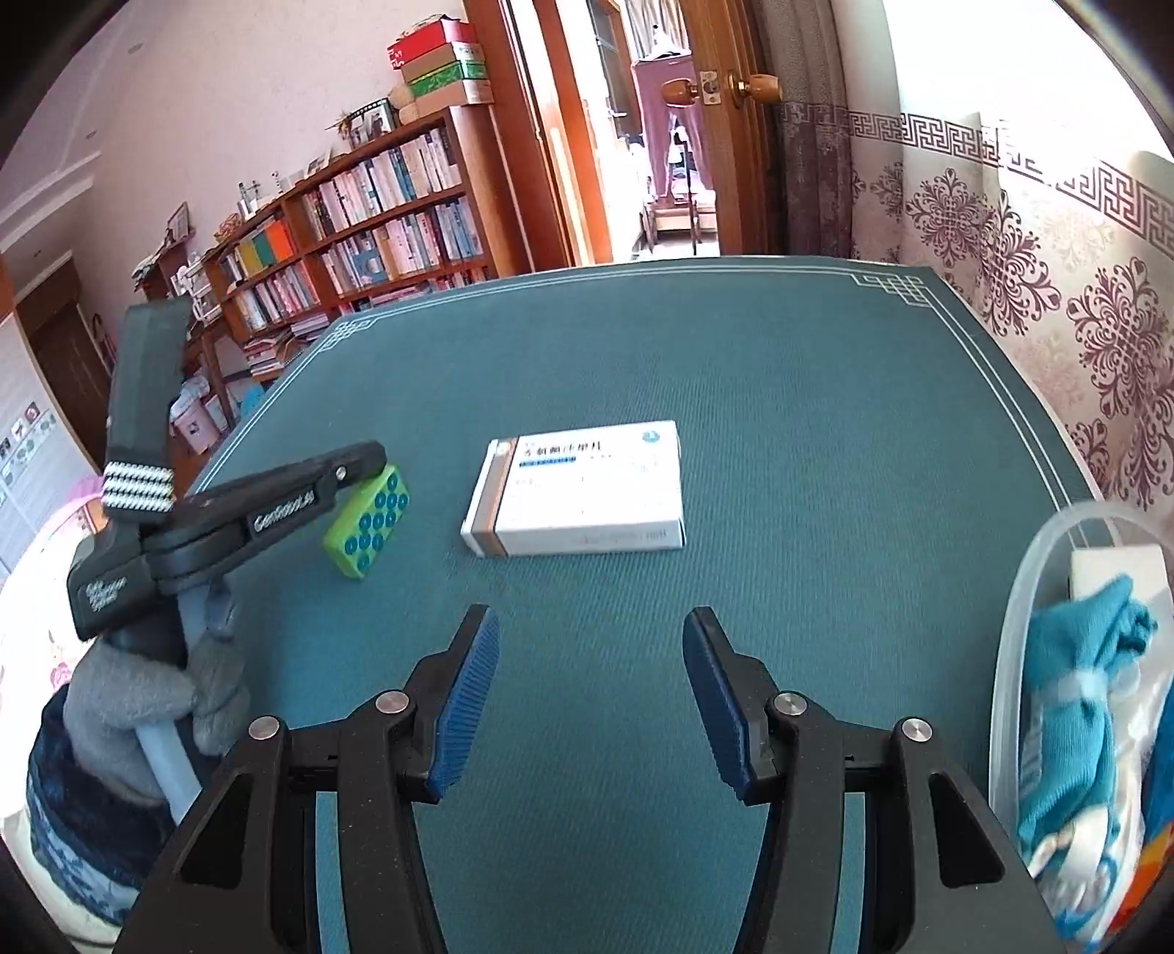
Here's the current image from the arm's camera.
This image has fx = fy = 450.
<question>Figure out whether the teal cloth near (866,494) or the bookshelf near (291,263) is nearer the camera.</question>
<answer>teal cloth</answer>
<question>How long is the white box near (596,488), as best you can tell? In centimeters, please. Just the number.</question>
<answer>10.0</answer>
